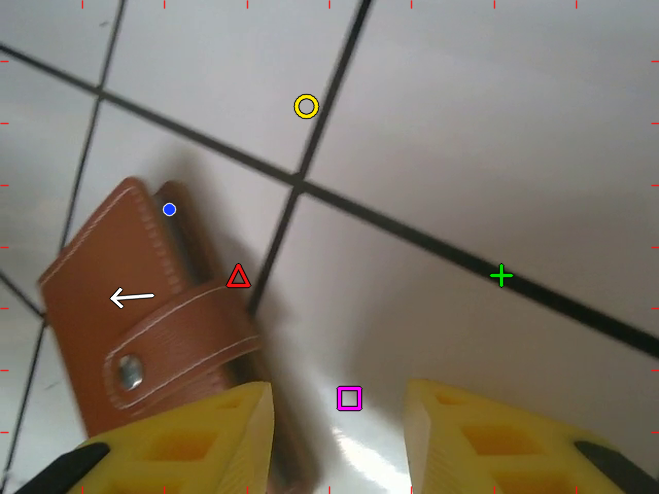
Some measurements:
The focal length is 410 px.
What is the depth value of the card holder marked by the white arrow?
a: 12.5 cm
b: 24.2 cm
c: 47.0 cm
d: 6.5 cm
a
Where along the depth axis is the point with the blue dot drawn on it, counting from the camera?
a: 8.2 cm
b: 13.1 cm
b
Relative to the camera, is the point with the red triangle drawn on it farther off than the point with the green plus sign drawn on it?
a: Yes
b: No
a
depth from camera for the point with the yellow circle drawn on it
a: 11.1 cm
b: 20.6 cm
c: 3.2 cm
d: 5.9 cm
a
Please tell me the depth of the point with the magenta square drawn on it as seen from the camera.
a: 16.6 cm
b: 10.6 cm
b
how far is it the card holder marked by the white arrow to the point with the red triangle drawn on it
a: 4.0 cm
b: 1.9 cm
a
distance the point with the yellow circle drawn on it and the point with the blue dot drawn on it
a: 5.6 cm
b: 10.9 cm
a
